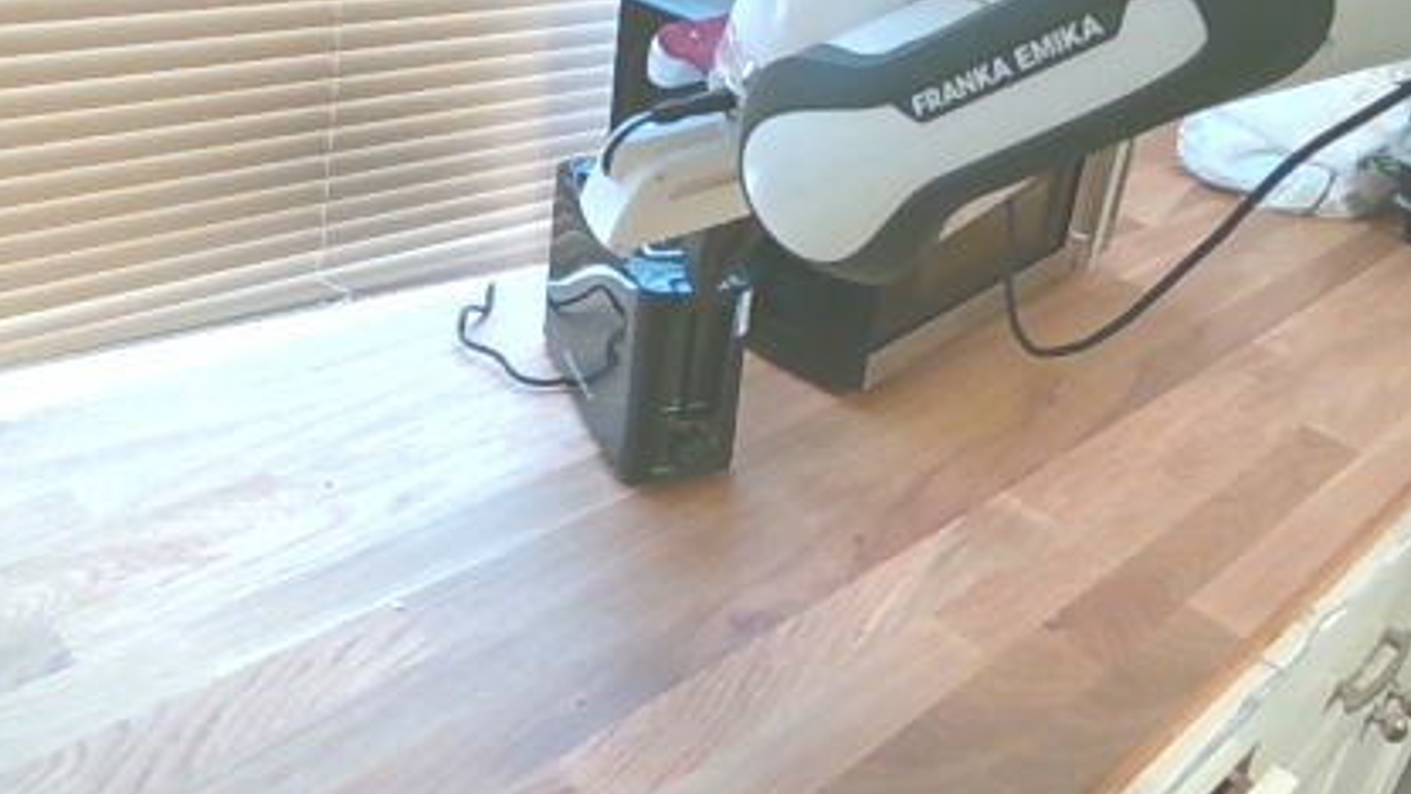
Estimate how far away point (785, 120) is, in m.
0.525
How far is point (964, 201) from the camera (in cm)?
49.8
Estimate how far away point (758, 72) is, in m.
0.646
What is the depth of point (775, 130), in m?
0.529
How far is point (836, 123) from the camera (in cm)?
51.1
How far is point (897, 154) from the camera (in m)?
0.501
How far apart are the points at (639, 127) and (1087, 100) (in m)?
0.267
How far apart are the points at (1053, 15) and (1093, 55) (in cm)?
1.9
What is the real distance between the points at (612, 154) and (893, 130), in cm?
20.4
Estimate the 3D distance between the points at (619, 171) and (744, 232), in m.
0.132
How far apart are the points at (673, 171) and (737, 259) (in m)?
0.147
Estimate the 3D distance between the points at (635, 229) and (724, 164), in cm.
5.6
